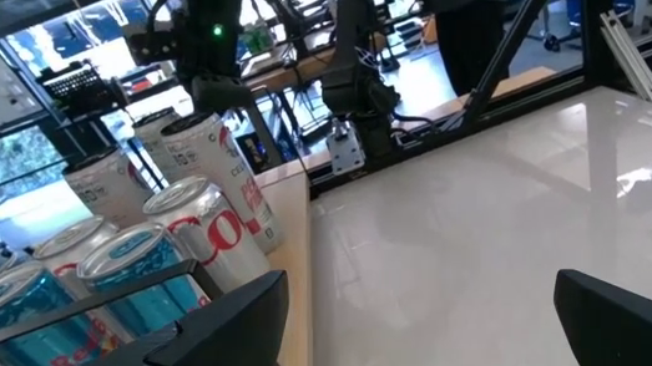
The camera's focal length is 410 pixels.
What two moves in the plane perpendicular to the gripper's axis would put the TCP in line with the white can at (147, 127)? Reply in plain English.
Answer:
Slide 24.2 cm left and 0.5 cm up.
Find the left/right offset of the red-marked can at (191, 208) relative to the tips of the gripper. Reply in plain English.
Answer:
16.1 cm left, more or less.
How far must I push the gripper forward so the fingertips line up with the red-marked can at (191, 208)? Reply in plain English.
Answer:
About 19.8 cm, forward only.
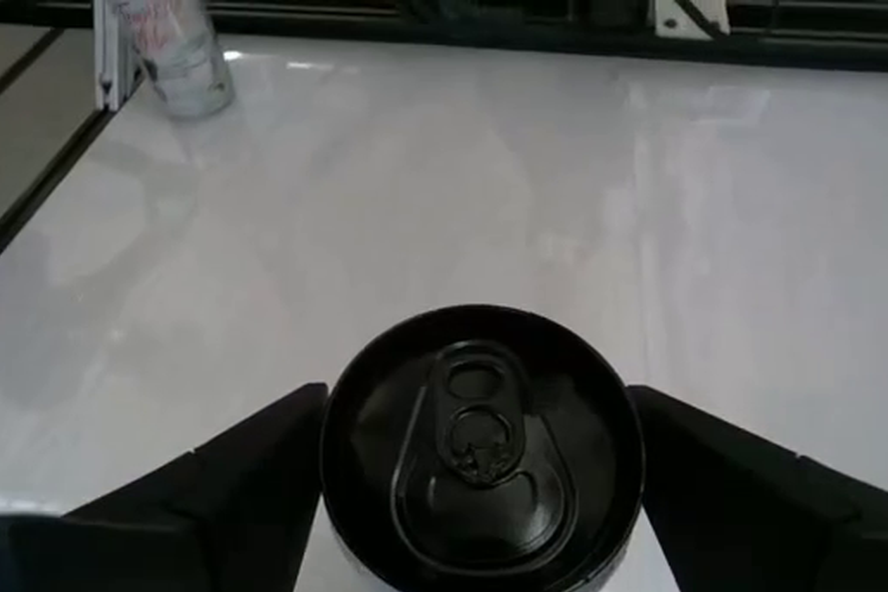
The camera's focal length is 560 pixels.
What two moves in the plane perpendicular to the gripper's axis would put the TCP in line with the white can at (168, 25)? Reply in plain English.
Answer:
Slide 18.9 cm left and 10.7 cm up.
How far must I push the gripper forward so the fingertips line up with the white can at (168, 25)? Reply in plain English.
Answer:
About 32.8 cm, forward only.
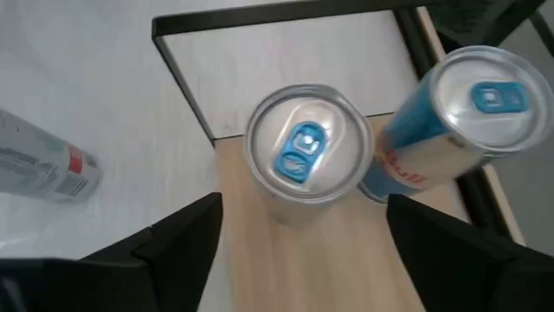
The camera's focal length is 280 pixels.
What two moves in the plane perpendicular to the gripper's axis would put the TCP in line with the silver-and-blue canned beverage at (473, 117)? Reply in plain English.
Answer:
Slide 7.3 cm right and 2.9 cm up.
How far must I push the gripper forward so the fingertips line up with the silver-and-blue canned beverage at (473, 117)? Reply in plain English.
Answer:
About 2.3 cm, forward only.
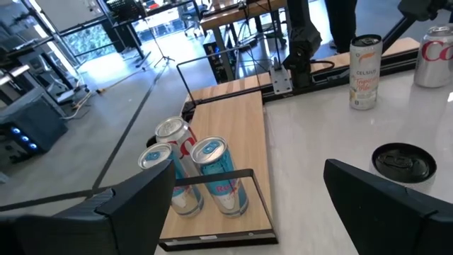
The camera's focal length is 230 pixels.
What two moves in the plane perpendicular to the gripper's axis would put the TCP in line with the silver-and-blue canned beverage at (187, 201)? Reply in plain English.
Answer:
Slide 7.8 cm left and 18.4 cm down.
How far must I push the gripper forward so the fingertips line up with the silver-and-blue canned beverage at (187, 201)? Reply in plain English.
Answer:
About 21.6 cm, forward only.
